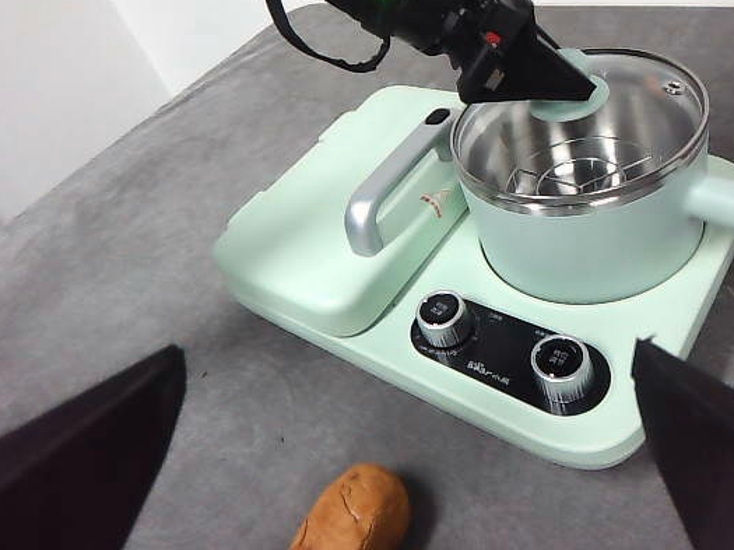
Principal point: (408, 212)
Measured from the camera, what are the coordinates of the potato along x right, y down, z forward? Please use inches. (-1.2, 6.7, 14.0)
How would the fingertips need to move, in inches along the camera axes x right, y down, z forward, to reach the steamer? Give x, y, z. (4.0, -0.6, 9.5)
